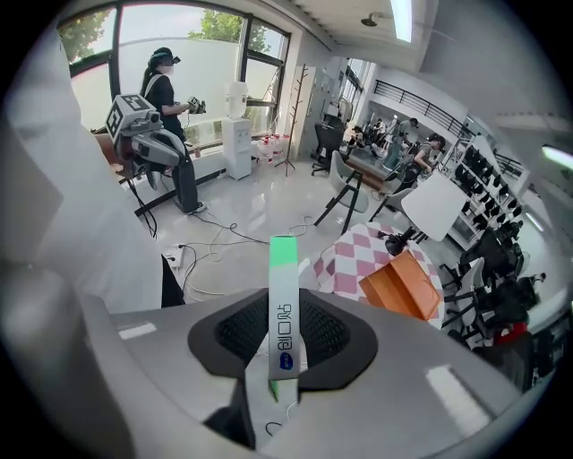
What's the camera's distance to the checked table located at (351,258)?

1.5 ft

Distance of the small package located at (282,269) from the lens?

0.3 ft

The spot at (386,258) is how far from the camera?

1.6 ft

